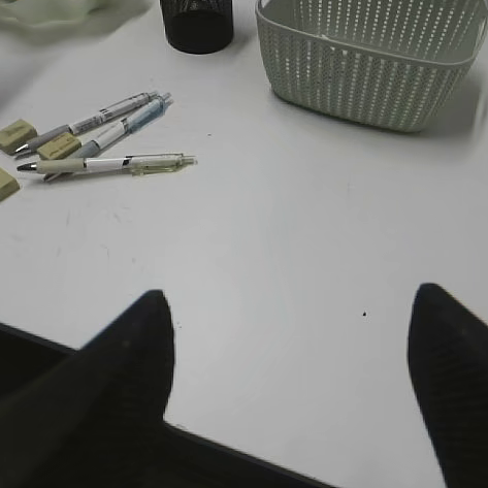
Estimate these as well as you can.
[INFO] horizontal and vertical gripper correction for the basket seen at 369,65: Right by 7 cm / up by 2 cm
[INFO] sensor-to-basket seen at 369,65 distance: 44 cm
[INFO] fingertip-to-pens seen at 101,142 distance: 39 cm
